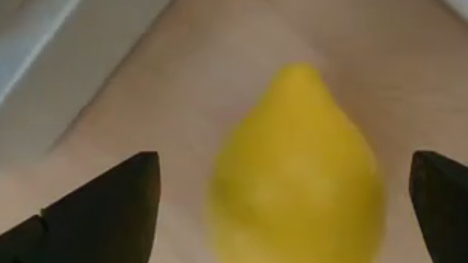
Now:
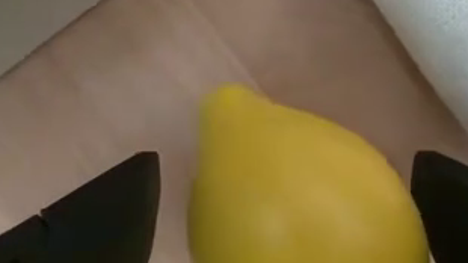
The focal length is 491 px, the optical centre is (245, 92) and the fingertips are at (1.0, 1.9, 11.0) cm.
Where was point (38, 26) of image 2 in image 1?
[132, 29]
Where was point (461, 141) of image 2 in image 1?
out of view
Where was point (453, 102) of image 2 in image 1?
out of view
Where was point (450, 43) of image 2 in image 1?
out of view
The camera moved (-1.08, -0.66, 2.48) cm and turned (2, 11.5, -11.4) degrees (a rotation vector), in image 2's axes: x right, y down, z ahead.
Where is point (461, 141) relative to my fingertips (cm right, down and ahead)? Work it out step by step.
In image 1: out of view, so can't triangulate
Estimated depth ≈ 11.7 cm
Right of the camera = (x - centre x) · depth / focal length = (461 - 245) · 11.7 / 491 = 5.1 cm
Down from the camera = (y - centre y) · depth / focal length = (141 - 92) · 11.7 / 491 = 1.2 cm
From the fingertips = (right, down, depth) - fingertips = (5.1, 1.2, 11.7) - (1.0, 1.9, 11.0) = (4.1, -0.7, 0.7) cm
Between the fingers? maybe
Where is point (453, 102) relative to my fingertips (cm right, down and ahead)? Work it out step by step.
In image 1: out of view, so can't triangulate
Estimated depth ≈ 10.7 cm
Right of the camera = (x - centre x) · depth / focal length = (453 - 245) · 10.7 / 491 = 4.5 cm
Down from the camera = (y - centre y) · depth / focal length = (102 - 92) · 10.7 / 491 = 0.2 cm
From the fingertips = (right, down, depth) - fingertips = (4.5, 0.2, 10.7) - (1.0, 1.9, 11.0) = (3.5, -1.7, -0.3) cm
Between the fingers? maybe
